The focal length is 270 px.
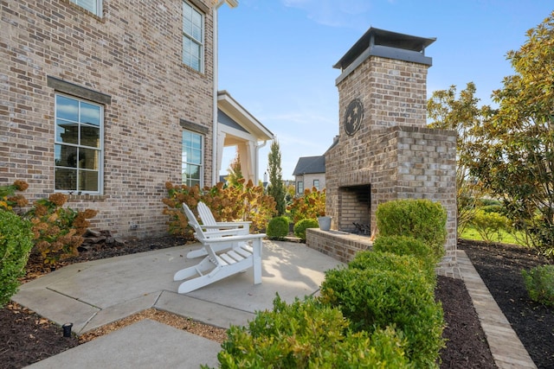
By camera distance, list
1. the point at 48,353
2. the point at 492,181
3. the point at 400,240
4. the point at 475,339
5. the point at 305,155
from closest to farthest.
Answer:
1. the point at 48,353
2. the point at 475,339
3. the point at 400,240
4. the point at 492,181
5. the point at 305,155

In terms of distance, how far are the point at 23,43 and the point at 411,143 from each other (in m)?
6.53

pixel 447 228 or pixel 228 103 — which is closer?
pixel 447 228

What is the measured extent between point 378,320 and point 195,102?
7.43 m

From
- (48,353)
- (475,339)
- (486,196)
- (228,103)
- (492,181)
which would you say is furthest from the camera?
(228,103)

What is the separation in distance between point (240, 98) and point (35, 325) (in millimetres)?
8243

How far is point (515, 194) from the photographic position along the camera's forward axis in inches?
210

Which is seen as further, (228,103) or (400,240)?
(228,103)

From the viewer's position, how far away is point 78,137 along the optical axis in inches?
205

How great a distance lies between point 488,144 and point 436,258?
456 centimetres

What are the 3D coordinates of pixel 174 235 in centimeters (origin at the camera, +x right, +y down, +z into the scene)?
(-257, 128, 670)

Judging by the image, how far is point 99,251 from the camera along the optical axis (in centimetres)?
488

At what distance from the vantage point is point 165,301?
2.77 meters

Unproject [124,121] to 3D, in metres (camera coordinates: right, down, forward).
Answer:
(-3.36, -1.39, 5.89)

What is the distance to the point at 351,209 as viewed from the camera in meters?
6.18

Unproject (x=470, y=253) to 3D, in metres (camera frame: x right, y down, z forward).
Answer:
(4.26, 1.53, 5.90)

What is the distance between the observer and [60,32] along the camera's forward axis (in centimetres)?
487

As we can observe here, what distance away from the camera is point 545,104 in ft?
14.9

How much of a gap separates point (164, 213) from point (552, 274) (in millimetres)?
6493

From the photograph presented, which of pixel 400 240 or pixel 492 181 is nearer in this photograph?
pixel 400 240

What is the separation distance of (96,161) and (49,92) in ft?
4.68

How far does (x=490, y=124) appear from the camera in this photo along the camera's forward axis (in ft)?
19.6

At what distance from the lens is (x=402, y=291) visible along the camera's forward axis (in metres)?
1.58
